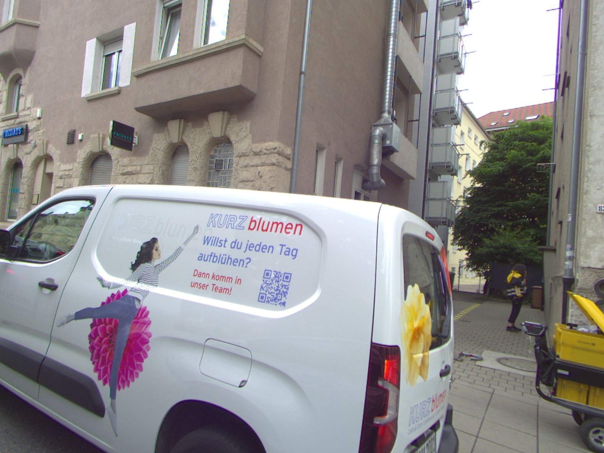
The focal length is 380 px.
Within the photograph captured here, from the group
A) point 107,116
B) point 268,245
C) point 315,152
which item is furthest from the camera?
point 107,116

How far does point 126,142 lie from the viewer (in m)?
10.0

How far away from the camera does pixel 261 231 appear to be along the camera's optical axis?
1.78m

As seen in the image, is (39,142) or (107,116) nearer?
(107,116)

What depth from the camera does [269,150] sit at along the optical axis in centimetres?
772

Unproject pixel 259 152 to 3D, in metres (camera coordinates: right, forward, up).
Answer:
(-0.88, 7.84, 1.48)

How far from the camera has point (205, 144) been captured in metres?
8.86

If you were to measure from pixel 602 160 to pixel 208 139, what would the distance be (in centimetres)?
733

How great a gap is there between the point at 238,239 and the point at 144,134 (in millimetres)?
9430

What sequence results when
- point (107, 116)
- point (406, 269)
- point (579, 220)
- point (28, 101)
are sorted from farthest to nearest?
1. point (28, 101)
2. point (107, 116)
3. point (579, 220)
4. point (406, 269)

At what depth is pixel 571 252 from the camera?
6.39 meters

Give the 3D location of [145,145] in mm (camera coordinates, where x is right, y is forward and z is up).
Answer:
(-4181, 10085, 2055)

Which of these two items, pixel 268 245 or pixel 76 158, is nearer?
pixel 268 245

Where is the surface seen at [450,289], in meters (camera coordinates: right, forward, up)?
(0.82, 2.08, -0.34)

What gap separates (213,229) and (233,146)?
674cm

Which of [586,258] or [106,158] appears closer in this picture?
[586,258]

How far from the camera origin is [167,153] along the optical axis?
9.72 meters

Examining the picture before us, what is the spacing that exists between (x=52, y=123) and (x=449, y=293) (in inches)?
582

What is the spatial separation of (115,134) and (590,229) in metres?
10.1

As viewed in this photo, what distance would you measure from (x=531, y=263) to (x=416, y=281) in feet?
63.8

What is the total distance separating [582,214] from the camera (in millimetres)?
5266

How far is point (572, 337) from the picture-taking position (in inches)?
150

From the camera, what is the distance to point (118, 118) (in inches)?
427
